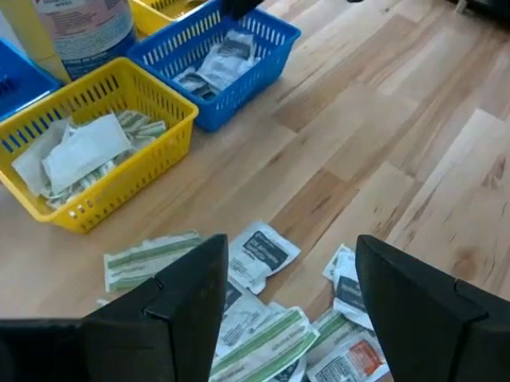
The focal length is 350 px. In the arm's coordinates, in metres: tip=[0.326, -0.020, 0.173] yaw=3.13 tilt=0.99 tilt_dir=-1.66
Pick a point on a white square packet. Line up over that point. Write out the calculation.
White square packet: pixel (264, 255)
Where the gripper would land: (249, 357)
Error right in the picture ≈ 0.011 m
Error up in the picture ≈ 0.079 m
Picture right, in the arm's axes = (cos(yaw), sin(yaw)) = (cos(3.13), sin(3.13)) = (-1.000, 0.012)
Picture up, in the arm's axes = (-sin(yaw), cos(yaw)) = (-0.012, -1.000)
Move = error right * picture right + error up * picture up = 0.011 * (-1.000, 0.012) + 0.079 * (-0.012, -1.000) = (-0.012, -0.079) m
Target = tip + move = (0.326, -0.020) + (-0.012, -0.079) = (0.314, -0.099) m
Distance to move = sqrt((-0.012)^2 + (-0.079)^2) = 0.080 m
Already lined up (within 0.02 m)? 0.080 >= 0.02, so no
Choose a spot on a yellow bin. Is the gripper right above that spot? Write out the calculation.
Yellow bin: pixel (88, 138)
Where the gripper would land: (249, 357)
Error right in the picture ≈ -0.138 m
Error up in the picture ≈ 0.152 m
Picture right, in the arm's axes = (cos(yaw), sin(yaw)) = (cos(3.13), sin(3.13)) = (-1.000, 0.012)
Picture up, in the arm's axes = (-sin(yaw), cos(yaw)) = (-0.012, -1.000)
Move = error right * picture right + error up * picture up = -0.138 * (-1.000, 0.012) + 0.152 * (-0.012, -1.000) = (0.136, -0.154) m
Target = tip + move = (0.326, -0.020) + (0.136, -0.154) = (0.462, -0.174) m
Distance to move = sqrt(0.136^2 + (-0.154)^2) = 0.205 m
Lined up (within 0.02 m)? 0.205 >= 0.02, so no
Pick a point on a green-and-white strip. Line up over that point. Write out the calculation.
Green-and-white strip: pixel (148, 260)
Where the gripper would land: (249, 357)
Error right in the picture ≈ -0.084 m
Error up in the picture ≈ 0.073 m
Picture right, in the arm's axes = (cos(yaw), sin(yaw)) = (cos(3.13), sin(3.13)) = (-1.000, 0.012)
Picture up, in the arm's axes = (-sin(yaw), cos(yaw)) = (-0.012, -1.000)
Move = error right * picture right + error up * picture up = -0.084 * (-1.000, 0.012) + 0.073 * (-0.012, -1.000) = (0.083, -0.074) m
Target = tip + move = (0.326, -0.020) + (0.083, -0.074) = (0.409, -0.094) m
Distance to move = sqrt(0.083^2 + (-0.074)^2) = 0.111 m
Already lined up (within 0.02 m)? 0.111 >= 0.02, so no
